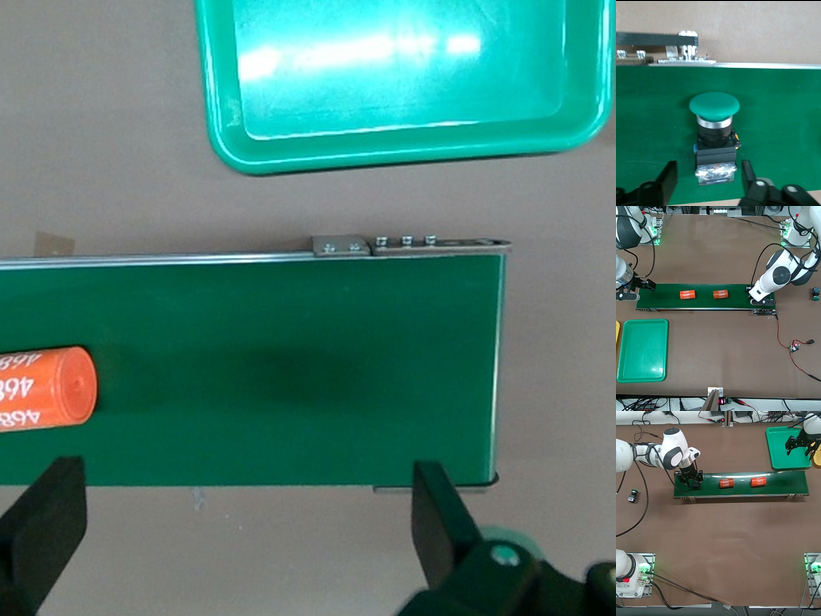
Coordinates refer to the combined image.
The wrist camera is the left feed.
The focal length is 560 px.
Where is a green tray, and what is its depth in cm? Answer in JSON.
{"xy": [402, 151], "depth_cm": 35.4}
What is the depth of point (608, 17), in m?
0.330
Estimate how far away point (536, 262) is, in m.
0.388
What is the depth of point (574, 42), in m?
0.349
